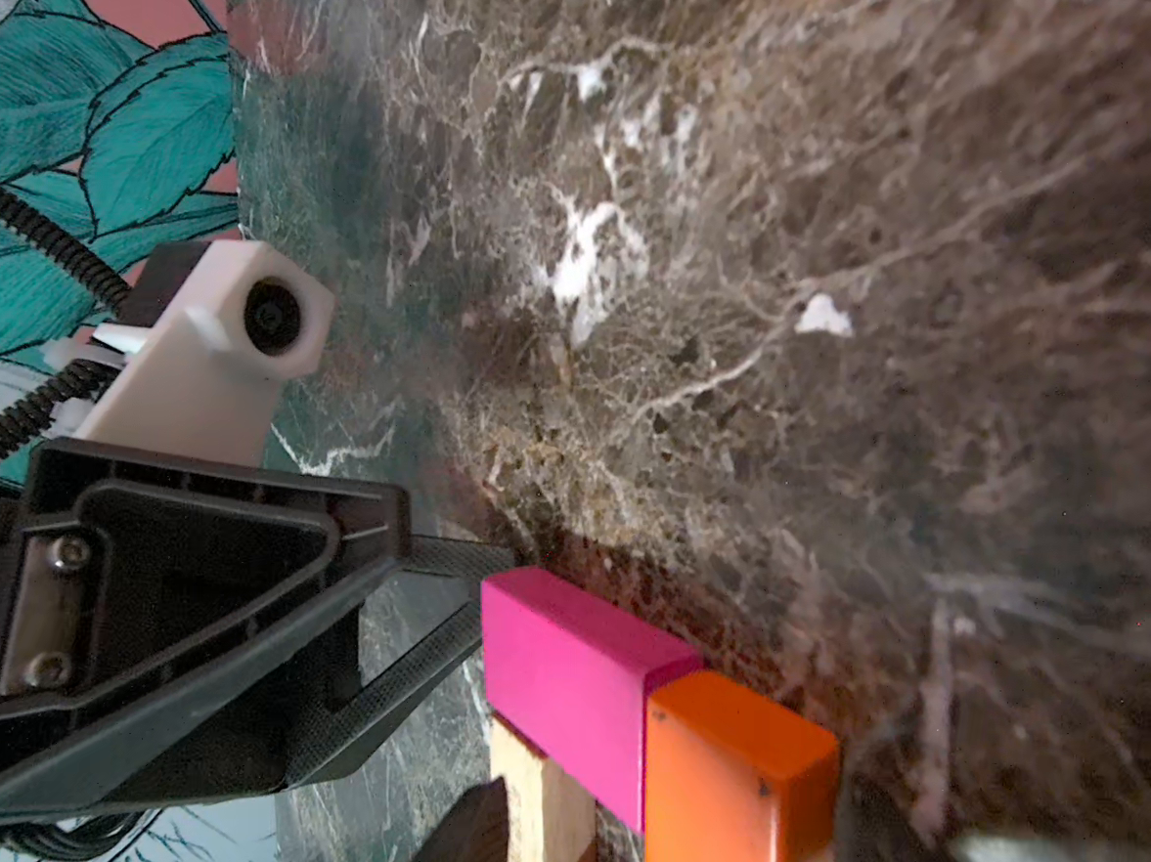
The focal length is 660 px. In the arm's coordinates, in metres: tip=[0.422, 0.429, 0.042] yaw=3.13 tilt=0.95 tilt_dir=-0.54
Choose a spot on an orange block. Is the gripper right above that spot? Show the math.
Orange block: at (733, 812)
Going straight down, the gripper lands at: (705, 795)
Error right in the image ≈ 0.005 m
Error up in the image ≈ 0.000 m
Image right, in the arm's axes = (cos(yaw), sin(yaw)) = (cos(3.13), sin(3.13)) = (-1.000, 0.012)
Image up, in the arm's axes = (-sin(yaw), cos(yaw)) = (-0.012, -1.000)
Move = error right × image right + error up × image up = 0.005 × (-1.000, 0.012) + 0.000 × (-0.012, -1.000) = (-0.005, 0.000) m
New position = tip + move = (0.422, 0.429) + (-0.005, 0.000) = (0.417, 0.429) m
Distance to move = √((-0.005)² + 0.000²) = 0.005 m
Lined up (within 0.02 m)? 0.005 < 0.02, so yes
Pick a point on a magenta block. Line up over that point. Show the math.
Magenta block: at (577, 678)
Going straight down, the gripper lands at: (705, 795)
Error right in the image ≈ -0.034 m
Error up in the image ≈ 0.007 m
Image right, in the arm's axes = (cos(yaw), sin(yaw)) = (cos(3.13), sin(3.13)) = (-1.000, 0.012)
Image up, in the arm's axes = (-sin(yaw), cos(yaw)) = (-0.012, -1.000)
Move = error right × image right + error up × image up = -0.034 × (-1.000, 0.012) + 0.007 × (-0.012, -1.000) = (0.034, -0.007) m
New position = tip + move = (0.422, 0.429) + (0.034, -0.007) = (0.456, 0.422) m
Distance to move = √(0.034² + (-0.007)²) = 0.035 m
Lined up already (within 0.02 m)? 0.035 ≥ 0.02, so no
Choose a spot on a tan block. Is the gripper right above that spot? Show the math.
Tan block: at (536, 831)
Going straight down, the gripper lands at: (705, 795)
Error right in the image ≈ -0.054 m
Error up in the image ≈ -0.031 m
Image right, in the arm's axes = (cos(yaw), sin(yaw)) = (cos(3.13), sin(3.13)) = (-1.000, 0.012)
Image up, in the arm's axes = (-sin(yaw), cos(yaw)) = (-0.012, -1.000)
Move = error right × image right + error up × image up = -0.054 × (-1.000, 0.012) + (-0.031) × (-0.012, -1.000) = (0.054, 0.030) m
New position = tip + move = (0.422, 0.429) + (0.054, 0.030) = (0.476, 0.459) m
Distance to move = √(0.054² + 0.030²) = 0.062 m
Lined up (within 0.02 m)? 0.062 ≥ 0.02, so no
